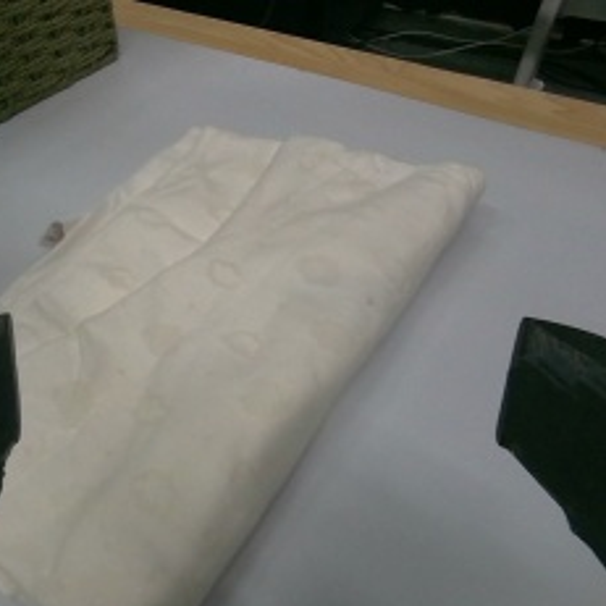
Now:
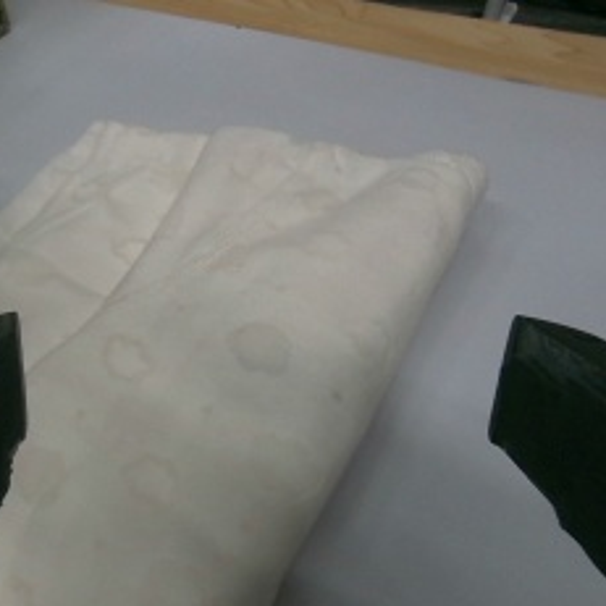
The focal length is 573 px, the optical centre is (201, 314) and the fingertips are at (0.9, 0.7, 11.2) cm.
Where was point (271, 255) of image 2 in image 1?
[327, 217]
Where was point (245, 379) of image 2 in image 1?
[308, 288]
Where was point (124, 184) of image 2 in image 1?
[218, 170]
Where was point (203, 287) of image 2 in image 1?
[278, 234]
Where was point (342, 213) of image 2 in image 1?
[379, 195]
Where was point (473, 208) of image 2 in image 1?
[473, 202]
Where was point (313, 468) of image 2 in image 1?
[352, 339]
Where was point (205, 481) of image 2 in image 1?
[280, 344]
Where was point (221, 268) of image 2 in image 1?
[291, 224]
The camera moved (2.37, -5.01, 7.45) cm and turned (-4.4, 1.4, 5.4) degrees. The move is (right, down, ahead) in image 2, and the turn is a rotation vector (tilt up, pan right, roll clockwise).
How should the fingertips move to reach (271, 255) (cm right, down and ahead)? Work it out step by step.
In image 1: (327, 217)
Lens distortion: small
With the camera's turn undone = (327, 217) rotated by (4.4, -1.4, -5.4) degrees = (303, 161)
Shift in y = 161 − 255 = -94 px
Pixels from centre = 161 − 314 = -153 px
Depth = (focal length × move down − pixels from centre × move ahead) / shift = (573 × (-5.01) − (-153) × 7.45) / (-94) = (-2870.73 − (-1139.85)) / (-94) = -1730.88 / (-94) = 18.4 cm
Right of the camera = (x − centre x) × depth / focal length = (271 − 201) × 18.4 / 573 = 2.2 cm
Down from the camera = (y − centre y) × depth / focal length = (255 − 314) × 18.4 / 573 = -1.9 cm
Offset = (right, down, depth) − fingertips = (2.2, -1.9, 18.4) − (0.9, 0.7, 11.2) = (1.3, -2.6, 7.2) cm
Would closing now pinch that exact spot? no
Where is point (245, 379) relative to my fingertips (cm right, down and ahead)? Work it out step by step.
In image 1: (308, 288)
Lens distortion: small
With the camera's turn undone = (308, 288) rotated by (4.4, -1.4, -5.4) degrees = (289, 235)
Shift in y = 235 − 379 = -144 px
Pixels from centre = 235 − 314 = -79 px
Depth = (focal length × move down − pixels from centre × move ahead) / shift = (573 × (-5.01) − (-79) × 7.45) / (-144) = (-2870.73 − (-588.55)) / (-144) = -2282.18 / (-144) = 15.8 cm
Right of the camera = (x − centre x) × depth / focal length = (245 − 201) × 15.8 / 573 = 1.2 cm
Down from the camera = (y − centre y) × depth / focal length = (379 − 314) × 15.8 / 573 = 1.8 cm
Offset = (right, down, depth) − fingertips = (1.2, 1.8, 15.8) − (0.9, 0.7, 11.2) = (0.3, 1.1, 4.6) cm
Would closing now pinch that exact spot? no
